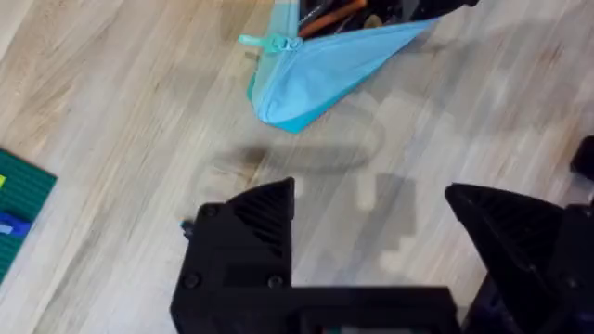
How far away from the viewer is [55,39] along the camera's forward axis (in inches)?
15.37

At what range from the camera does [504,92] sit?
0.400 metres

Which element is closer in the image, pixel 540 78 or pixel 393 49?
pixel 393 49

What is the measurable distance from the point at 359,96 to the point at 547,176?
238mm

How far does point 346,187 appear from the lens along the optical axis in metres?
0.387

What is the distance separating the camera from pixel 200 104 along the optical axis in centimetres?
39.0

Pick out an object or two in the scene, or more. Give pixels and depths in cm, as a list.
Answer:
- bag (325, 65): 32.3 cm

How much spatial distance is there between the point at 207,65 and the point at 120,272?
0.253m

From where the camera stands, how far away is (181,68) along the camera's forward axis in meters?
0.392

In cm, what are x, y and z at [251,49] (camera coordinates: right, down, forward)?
(-4.9, -14.2, 39.6)

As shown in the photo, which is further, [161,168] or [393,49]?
[161,168]

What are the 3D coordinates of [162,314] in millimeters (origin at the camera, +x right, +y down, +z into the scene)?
(-144, 159, 372)

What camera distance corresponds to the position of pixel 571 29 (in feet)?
1.338

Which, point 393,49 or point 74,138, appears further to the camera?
point 74,138

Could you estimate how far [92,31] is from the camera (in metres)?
0.392

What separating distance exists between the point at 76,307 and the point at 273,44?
349 mm

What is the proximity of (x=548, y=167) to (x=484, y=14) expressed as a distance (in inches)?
7.76

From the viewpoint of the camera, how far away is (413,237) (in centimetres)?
38.5
